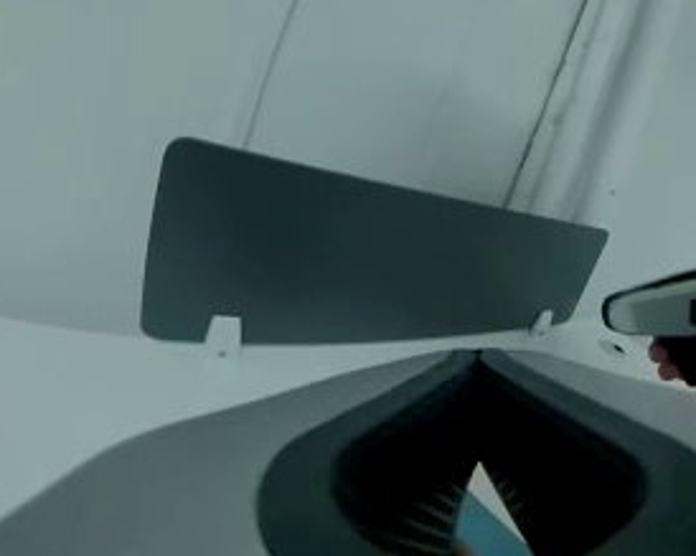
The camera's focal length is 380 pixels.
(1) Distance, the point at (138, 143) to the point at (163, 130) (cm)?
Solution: about 3.5cm
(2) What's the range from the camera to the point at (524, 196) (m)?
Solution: about 0.687m
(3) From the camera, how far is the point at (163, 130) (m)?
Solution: about 0.460m
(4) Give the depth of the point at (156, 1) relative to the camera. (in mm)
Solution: about 374mm
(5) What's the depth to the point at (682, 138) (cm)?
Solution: about 66.6cm
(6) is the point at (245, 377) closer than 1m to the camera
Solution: yes
